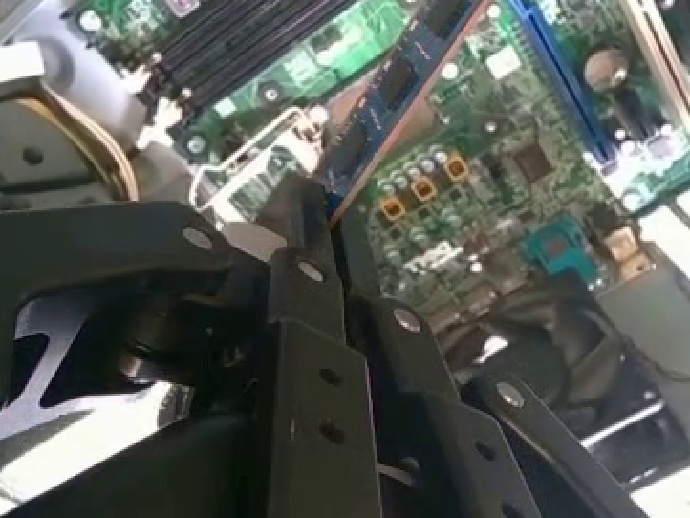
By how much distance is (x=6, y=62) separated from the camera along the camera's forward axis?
0.968 feet

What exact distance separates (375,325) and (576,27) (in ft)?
0.898

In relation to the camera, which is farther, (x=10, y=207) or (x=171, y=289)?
(x=10, y=207)

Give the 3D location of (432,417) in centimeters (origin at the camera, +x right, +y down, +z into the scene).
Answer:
(1.1, 1.9, 9.3)

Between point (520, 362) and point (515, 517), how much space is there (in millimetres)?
254

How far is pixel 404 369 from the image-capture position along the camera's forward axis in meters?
0.106

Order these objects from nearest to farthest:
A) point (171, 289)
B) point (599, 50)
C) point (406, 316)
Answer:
point (171, 289)
point (406, 316)
point (599, 50)

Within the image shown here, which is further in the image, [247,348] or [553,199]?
[553,199]

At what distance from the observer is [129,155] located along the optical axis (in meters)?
0.351

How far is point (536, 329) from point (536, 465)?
241mm

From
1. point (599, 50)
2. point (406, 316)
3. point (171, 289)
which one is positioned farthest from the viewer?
point (599, 50)

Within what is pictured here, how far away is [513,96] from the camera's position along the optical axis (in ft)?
1.176

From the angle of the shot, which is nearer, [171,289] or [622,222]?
[171,289]

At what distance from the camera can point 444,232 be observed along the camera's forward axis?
0.395 meters

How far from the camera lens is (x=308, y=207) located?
0.143 m

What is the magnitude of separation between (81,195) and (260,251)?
272mm

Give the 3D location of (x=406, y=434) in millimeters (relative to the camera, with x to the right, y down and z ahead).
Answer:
(8, 22, 96)

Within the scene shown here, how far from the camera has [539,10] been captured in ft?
1.082

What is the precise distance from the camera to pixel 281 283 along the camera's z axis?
112mm

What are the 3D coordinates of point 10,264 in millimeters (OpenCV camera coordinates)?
(-38, 1, 84)

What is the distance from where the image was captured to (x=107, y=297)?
0.095 meters

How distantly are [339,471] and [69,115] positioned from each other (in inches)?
11.94

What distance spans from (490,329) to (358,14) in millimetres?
154
